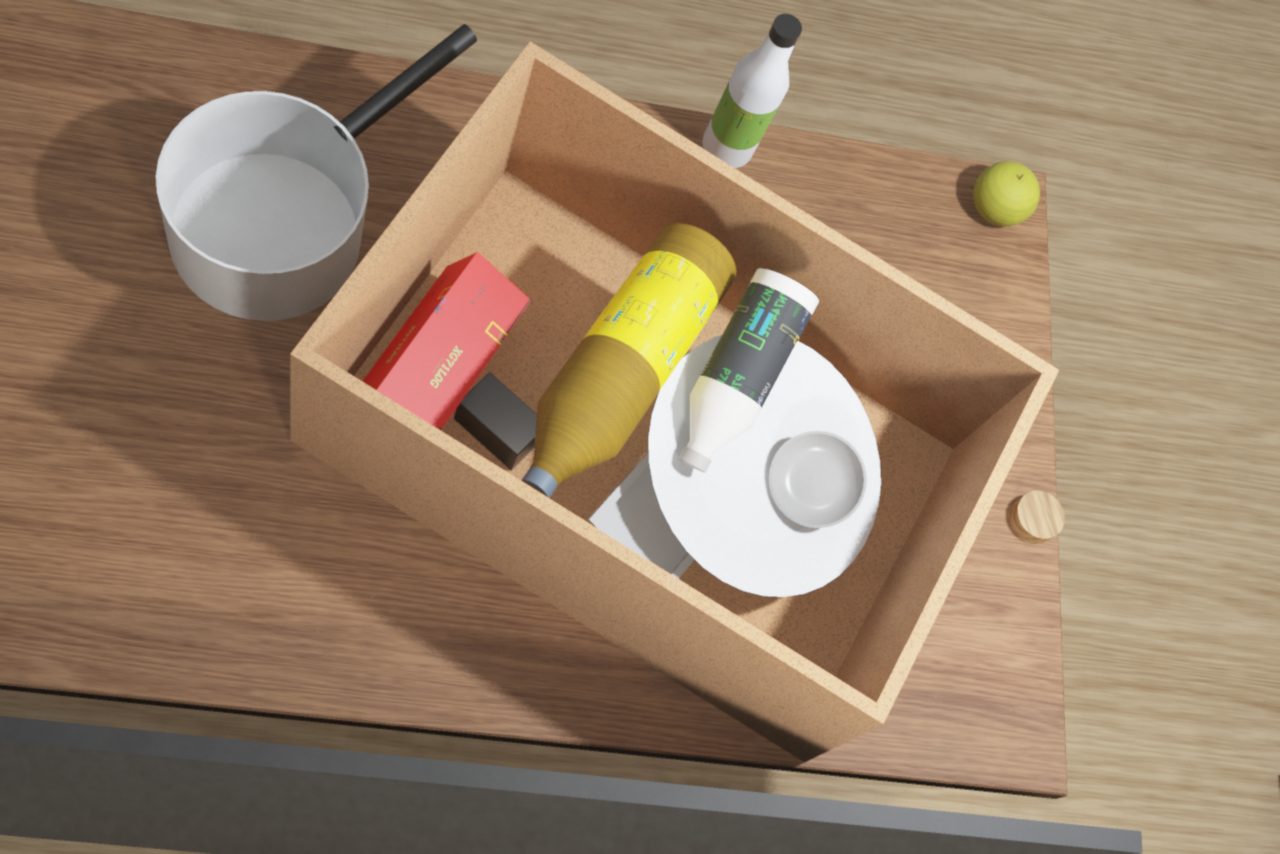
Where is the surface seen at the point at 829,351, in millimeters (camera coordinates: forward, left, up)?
(1648, -202, 80)

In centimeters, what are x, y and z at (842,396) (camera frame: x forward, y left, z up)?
(158.1, -20.7, 3.1)

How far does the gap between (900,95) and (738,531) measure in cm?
143.5

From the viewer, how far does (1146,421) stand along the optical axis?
2585 mm

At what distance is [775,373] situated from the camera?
4.821 feet

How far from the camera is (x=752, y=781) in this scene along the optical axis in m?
2.230

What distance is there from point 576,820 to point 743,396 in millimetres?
438

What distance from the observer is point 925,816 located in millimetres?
1404

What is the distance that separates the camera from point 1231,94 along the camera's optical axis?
287.5 centimetres

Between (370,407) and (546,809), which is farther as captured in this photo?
(546,809)

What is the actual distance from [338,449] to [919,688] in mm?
632

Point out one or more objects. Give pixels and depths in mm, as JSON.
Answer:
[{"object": "bowl", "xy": [817, 479], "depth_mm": 1543}, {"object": "box", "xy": [448, 339], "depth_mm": 1511}]

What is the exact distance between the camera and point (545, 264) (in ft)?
5.433

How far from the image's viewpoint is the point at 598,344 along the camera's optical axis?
142.6 cm

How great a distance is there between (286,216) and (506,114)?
270mm

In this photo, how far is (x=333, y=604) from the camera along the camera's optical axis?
1484 mm

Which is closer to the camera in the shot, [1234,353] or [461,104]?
[461,104]

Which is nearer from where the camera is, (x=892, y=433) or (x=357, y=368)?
(x=357, y=368)
